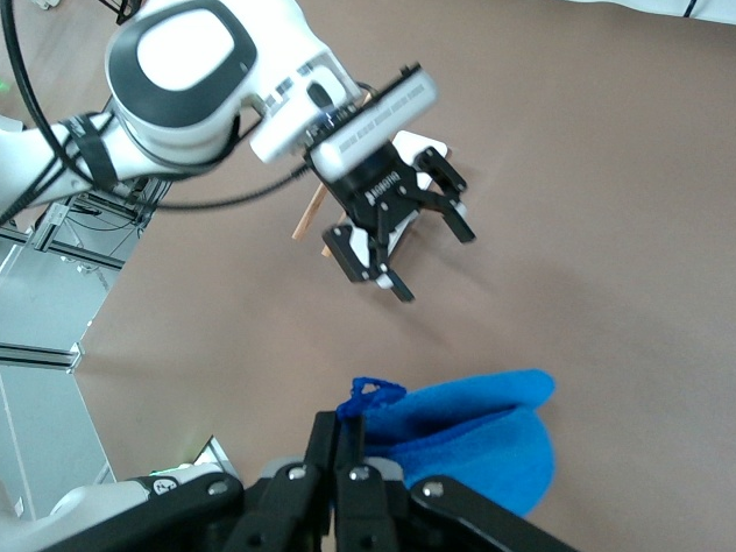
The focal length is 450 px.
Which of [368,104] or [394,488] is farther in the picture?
[368,104]

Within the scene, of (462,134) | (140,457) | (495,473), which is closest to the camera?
(495,473)

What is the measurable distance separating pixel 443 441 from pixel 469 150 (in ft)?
1.761

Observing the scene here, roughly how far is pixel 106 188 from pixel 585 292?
0.530 meters

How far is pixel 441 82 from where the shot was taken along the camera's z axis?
0.749 meters

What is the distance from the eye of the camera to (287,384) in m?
0.754

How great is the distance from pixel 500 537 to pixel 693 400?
1.591 feet

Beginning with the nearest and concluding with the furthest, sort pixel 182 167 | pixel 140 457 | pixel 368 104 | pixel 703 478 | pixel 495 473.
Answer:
pixel 495 473 → pixel 368 104 → pixel 182 167 → pixel 703 478 → pixel 140 457

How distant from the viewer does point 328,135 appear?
361 mm

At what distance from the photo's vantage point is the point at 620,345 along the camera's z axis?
1.665 ft

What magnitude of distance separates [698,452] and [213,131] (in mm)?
549

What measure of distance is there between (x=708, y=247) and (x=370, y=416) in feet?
1.526

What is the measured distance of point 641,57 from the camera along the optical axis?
1.905 feet

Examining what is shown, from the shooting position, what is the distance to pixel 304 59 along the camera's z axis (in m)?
0.356

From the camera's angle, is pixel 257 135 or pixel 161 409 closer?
pixel 257 135

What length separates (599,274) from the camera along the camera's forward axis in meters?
0.540

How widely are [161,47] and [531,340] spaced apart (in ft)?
1.619

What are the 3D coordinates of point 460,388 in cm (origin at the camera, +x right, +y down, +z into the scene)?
(5.2, 6.3, 25.3)

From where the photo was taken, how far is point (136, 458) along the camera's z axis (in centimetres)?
91.5

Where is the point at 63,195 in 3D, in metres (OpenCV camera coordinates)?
(-0.282, -0.075, 0.416)

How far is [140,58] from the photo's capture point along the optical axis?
332 mm

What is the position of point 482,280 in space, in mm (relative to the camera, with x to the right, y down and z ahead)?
(158, 6, 618)

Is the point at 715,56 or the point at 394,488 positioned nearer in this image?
the point at 394,488
